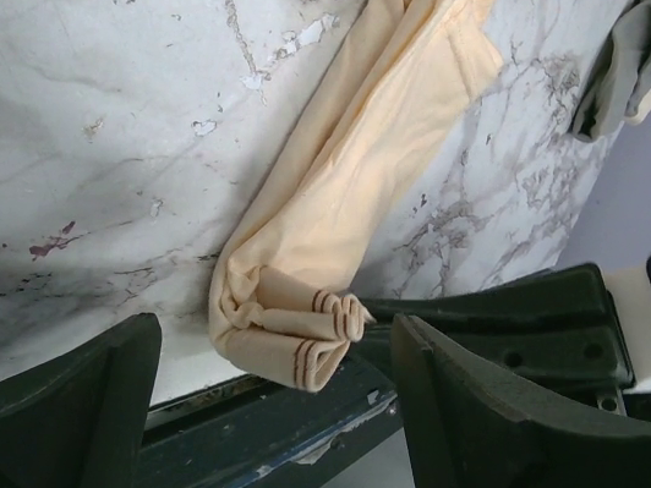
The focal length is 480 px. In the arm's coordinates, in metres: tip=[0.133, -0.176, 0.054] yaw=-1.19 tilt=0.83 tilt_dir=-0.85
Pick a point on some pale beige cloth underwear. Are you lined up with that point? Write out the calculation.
Pale beige cloth underwear: pixel (417, 59)
Going straight down, the gripper lands at: (185, 264)
Error right in the picture ≈ 0.106 m
Error up in the picture ≈ 0.058 m
Picture right, in the arm's axes = (cos(yaw), sin(yaw)) = (cos(-1.19), sin(-1.19)) = (0.372, -0.928)
Picture up, in the arm's axes = (-sin(yaw), cos(yaw)) = (0.928, 0.372)
Move = error right × picture right + error up × picture up = 0.106 × (0.372, -0.928) + 0.058 × (0.928, 0.372) = (0.093, -0.077) m
New position = tip + move = (0.133, -0.176) + (0.093, -0.077) = (0.226, -0.253) m
Length of the move = √(0.093² + (-0.077)²) = 0.121 m
Lined up (within 0.02 m)? 0.121 ≥ 0.02, so no
